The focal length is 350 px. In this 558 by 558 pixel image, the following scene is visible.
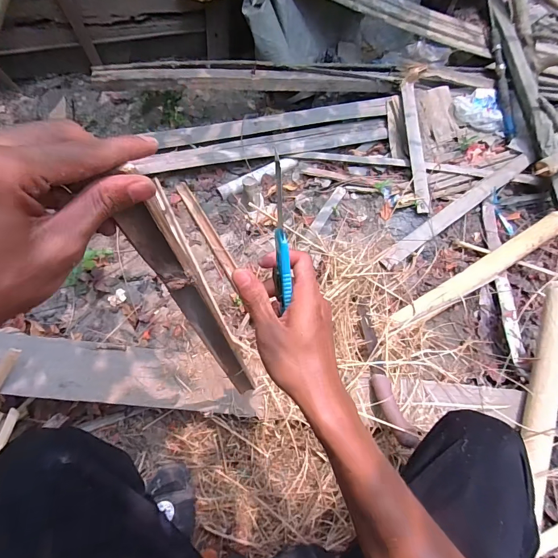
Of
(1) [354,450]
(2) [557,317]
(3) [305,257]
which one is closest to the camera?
(1) [354,450]

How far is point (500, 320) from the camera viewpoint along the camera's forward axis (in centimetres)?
83.9

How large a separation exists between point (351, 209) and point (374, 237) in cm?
25.0

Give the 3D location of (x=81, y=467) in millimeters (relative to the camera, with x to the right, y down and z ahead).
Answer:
(-213, 203, 375)

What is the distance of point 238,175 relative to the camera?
110.8 centimetres

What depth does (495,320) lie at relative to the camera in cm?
85.0

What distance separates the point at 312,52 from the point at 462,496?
1.410 m

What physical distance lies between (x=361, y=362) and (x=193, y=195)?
2.280 feet

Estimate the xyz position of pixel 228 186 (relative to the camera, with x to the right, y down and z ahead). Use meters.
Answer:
(-0.156, -0.284, 1.066)

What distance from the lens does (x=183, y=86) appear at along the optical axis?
1068mm

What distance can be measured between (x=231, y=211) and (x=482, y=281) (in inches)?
27.29

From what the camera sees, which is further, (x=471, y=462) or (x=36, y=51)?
(x=36, y=51)

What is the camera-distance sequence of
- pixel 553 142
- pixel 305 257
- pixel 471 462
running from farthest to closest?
1. pixel 553 142
2. pixel 471 462
3. pixel 305 257

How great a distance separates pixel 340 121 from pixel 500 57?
61.6cm

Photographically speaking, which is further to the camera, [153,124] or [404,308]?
[153,124]

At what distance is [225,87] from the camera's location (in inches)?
43.73

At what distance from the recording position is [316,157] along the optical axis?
1.103m

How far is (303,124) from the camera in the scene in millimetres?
1130

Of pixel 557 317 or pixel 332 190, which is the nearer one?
pixel 557 317

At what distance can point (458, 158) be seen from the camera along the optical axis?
1100mm

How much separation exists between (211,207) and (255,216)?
140 millimetres

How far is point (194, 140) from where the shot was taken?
1.125 meters

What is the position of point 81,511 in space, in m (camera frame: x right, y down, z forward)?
(-0.203, 0.239, 0.357)
